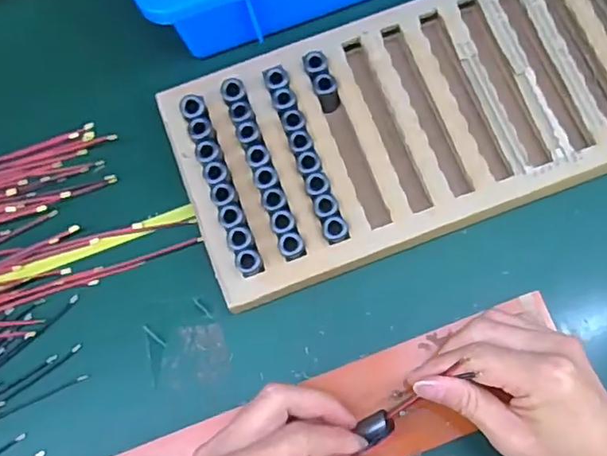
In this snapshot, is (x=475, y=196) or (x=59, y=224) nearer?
(x=475, y=196)

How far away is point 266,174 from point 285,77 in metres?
0.077

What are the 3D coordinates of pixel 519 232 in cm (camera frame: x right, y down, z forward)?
(15.3, 0.3, 38.6)

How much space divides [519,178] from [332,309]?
16.1 centimetres

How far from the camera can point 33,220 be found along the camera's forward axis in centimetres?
45.7

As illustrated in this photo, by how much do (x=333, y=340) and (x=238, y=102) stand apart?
0.605ft

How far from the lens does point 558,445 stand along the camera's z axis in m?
0.285

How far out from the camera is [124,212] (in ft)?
1.467

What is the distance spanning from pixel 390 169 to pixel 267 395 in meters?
0.178

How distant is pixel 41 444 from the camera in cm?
40.2

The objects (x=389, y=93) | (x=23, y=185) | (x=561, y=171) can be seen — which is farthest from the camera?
(x=23, y=185)

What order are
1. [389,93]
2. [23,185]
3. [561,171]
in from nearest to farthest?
[561,171], [389,93], [23,185]

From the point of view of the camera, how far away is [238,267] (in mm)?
393

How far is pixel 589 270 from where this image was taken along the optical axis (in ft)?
1.271

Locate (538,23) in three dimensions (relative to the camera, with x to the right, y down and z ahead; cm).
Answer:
(17.7, -15.3, 41.9)

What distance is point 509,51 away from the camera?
41.7cm

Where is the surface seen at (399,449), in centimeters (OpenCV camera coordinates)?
(6.4, 14.7, 35.9)

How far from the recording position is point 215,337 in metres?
0.408

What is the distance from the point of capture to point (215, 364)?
15.83 inches

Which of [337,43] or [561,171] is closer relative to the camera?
[561,171]

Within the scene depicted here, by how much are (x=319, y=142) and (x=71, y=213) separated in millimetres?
193

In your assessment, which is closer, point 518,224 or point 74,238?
point 518,224

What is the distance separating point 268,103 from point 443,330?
0.209m
